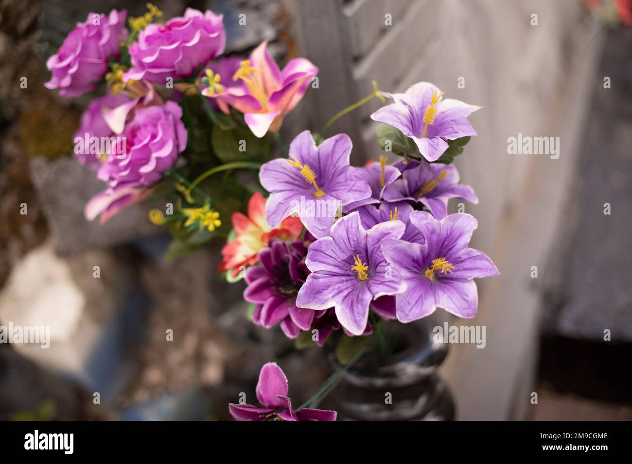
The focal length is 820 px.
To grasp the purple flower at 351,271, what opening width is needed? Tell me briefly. roughly 7.0cm
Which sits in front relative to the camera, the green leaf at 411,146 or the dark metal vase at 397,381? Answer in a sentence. That would be the green leaf.
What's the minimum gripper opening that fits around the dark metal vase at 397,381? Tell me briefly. Around 11.1cm across.
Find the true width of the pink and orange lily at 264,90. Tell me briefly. Around 8.4cm, I'd say.
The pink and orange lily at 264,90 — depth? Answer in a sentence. I'd say 67.1cm.
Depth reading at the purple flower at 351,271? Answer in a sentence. The camera is 58.6cm from the purple flower at 351,271.
